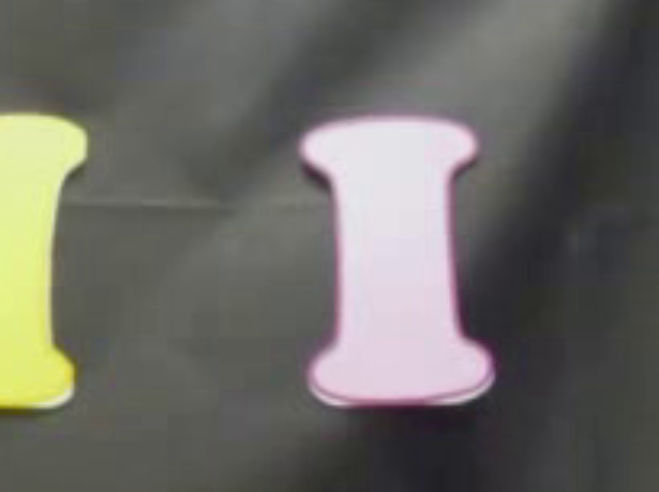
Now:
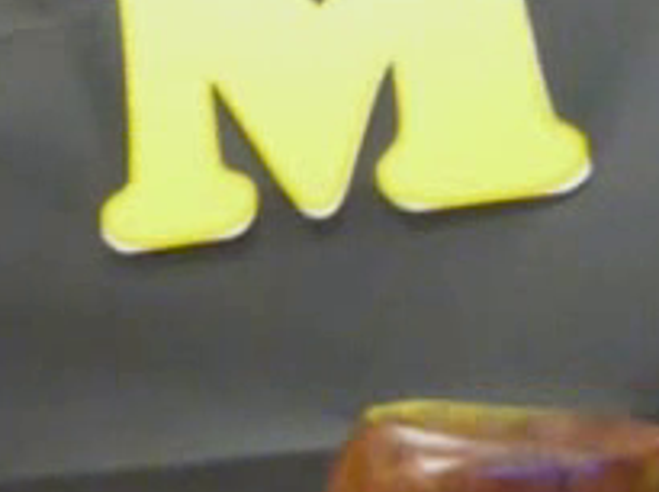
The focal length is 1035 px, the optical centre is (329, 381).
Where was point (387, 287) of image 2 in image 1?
out of view
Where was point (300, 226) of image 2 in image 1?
out of view
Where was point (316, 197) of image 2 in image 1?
out of view
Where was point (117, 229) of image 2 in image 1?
out of view
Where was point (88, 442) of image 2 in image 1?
out of view
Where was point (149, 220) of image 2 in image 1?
out of view
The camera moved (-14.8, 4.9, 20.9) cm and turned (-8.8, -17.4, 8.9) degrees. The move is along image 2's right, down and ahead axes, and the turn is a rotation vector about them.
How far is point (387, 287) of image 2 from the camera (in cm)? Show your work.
Match in image 1: out of view, so can't triangulate
Depth by eye: about 73.9 cm
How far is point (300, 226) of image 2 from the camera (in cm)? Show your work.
Match in image 1: out of view, so can't triangulate
Depth by eye: about 74.2 cm
